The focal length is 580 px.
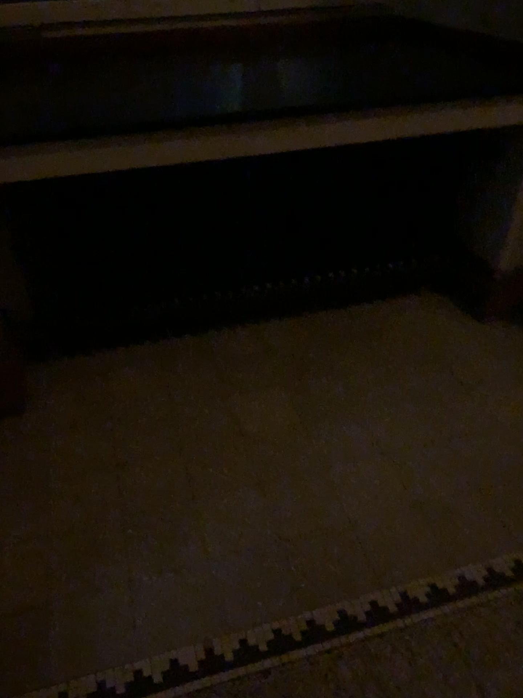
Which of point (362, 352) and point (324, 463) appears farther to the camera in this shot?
point (362, 352)

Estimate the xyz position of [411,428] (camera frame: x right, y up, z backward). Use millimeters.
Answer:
(491, -281, -1873)

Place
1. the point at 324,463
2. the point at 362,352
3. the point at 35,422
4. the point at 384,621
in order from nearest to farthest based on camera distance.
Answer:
the point at 384,621
the point at 324,463
the point at 35,422
the point at 362,352

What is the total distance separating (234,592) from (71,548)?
459 millimetres

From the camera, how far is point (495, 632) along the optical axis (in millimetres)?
1346

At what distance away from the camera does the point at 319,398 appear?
200cm

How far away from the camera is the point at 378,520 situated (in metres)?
1.60

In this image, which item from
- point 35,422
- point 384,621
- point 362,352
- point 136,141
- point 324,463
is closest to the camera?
point 384,621

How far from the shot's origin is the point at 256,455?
1794mm

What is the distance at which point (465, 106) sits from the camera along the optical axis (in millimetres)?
1823

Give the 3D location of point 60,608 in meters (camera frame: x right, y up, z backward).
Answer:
(-0.49, -0.65, -1.40)

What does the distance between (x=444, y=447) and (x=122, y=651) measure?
108 centimetres

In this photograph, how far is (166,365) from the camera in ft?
7.09

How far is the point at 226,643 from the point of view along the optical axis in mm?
1326

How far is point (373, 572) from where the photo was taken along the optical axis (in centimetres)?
147

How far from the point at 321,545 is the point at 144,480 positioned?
0.56 metres

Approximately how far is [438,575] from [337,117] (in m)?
1.34

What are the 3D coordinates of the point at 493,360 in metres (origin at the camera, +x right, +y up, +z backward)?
(0.88, -0.07, -2.17)

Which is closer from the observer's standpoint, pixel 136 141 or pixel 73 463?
pixel 136 141

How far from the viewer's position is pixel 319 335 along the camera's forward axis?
90.6 inches

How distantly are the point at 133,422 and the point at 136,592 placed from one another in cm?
60

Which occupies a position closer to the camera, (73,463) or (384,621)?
(384,621)

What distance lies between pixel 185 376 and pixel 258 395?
0.29 metres
